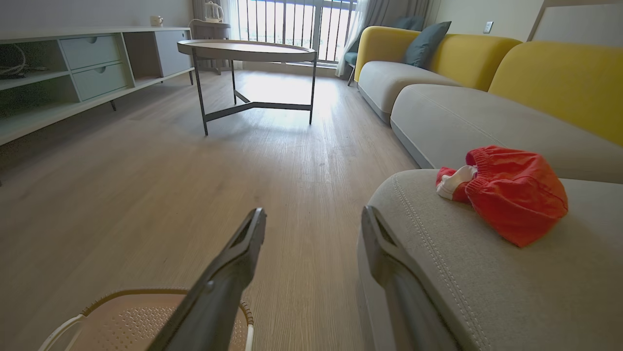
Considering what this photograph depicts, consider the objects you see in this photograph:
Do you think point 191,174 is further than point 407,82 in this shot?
No

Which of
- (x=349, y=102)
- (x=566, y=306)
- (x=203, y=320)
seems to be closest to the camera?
(x=203, y=320)

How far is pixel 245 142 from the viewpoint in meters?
1.370

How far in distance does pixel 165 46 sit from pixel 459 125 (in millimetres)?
2085

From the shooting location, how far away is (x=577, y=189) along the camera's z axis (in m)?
0.413

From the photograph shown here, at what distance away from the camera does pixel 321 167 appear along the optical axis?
1.185m

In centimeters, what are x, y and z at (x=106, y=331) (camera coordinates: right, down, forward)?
(-36.3, 27.9, 42.0)

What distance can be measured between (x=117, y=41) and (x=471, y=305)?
1.958 meters

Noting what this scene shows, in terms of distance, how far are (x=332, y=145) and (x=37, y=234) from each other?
125.9 cm

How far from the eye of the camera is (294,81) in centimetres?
292.7

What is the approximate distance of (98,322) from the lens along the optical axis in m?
0.406

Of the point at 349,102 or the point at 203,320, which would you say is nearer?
the point at 203,320

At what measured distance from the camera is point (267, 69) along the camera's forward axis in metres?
3.432

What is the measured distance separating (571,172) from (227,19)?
3.855 meters

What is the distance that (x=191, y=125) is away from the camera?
60.53 inches

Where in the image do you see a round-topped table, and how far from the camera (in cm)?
[246, 48], 125.2 cm

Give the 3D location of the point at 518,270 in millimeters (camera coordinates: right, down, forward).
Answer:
(227, 103, 257)

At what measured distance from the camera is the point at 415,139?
3.981 feet
